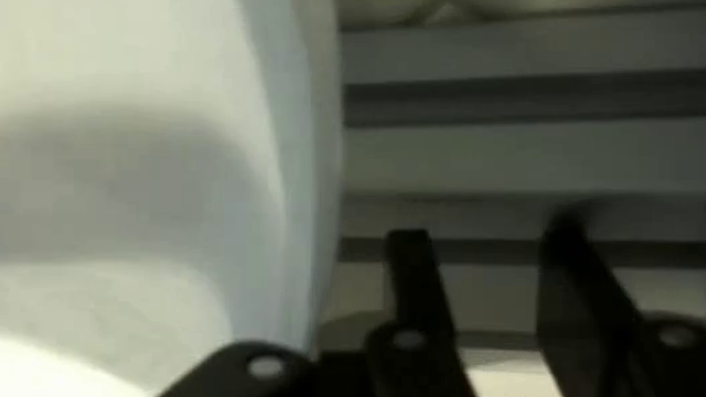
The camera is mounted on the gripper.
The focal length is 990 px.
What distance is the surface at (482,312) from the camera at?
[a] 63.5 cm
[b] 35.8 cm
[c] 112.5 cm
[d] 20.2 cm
d

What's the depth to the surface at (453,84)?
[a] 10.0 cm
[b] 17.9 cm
b

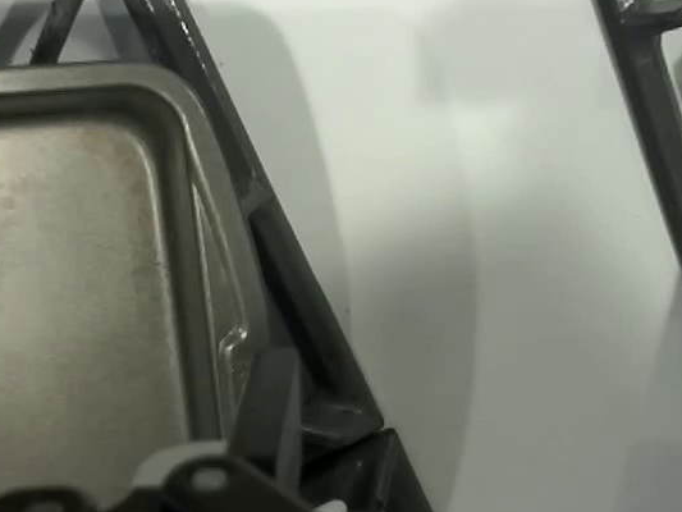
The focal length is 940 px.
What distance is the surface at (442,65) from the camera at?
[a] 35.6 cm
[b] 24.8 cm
a

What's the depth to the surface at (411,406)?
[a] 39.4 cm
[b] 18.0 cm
a

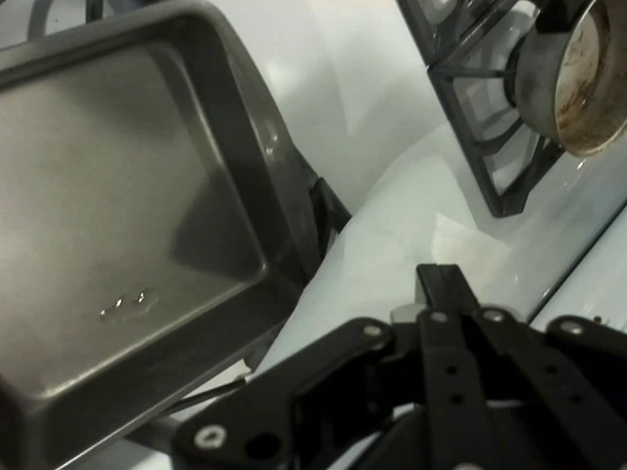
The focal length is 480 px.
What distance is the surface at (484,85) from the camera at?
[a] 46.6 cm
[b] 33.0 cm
a

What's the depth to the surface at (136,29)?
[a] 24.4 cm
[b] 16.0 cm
a

